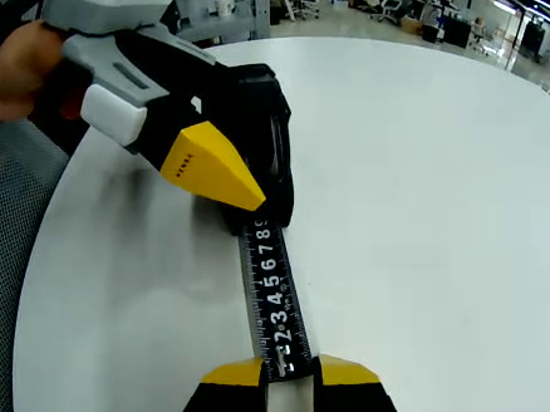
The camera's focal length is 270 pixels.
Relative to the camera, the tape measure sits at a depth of 12.6 centimetres.
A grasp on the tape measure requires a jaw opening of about 2.5 centimetres.
